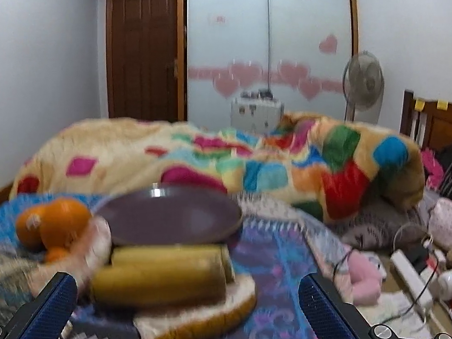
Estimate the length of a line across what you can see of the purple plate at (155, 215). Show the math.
True span ≈ 18.8 cm
Edges: (100, 215), (241, 213)
Apparent span = √((241 − 100)² + (215 − 213)²) = 141 px
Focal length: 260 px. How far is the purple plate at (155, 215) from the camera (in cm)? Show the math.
Distance = focal length × true span ÷ apparent span = 260 × 18.8 ÷ 141 = 34.7 cm
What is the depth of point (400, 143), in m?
0.475
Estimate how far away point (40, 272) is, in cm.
20.7
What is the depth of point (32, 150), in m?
1.652
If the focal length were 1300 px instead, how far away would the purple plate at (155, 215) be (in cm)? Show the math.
Distance = focal length × true span ÷ apparent span = 1300 × 18.8 ÷ 141 = 173.3 cm
